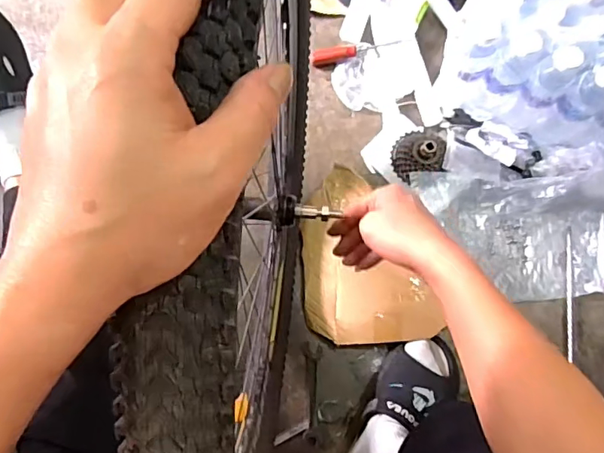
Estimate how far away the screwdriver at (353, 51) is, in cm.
95.5
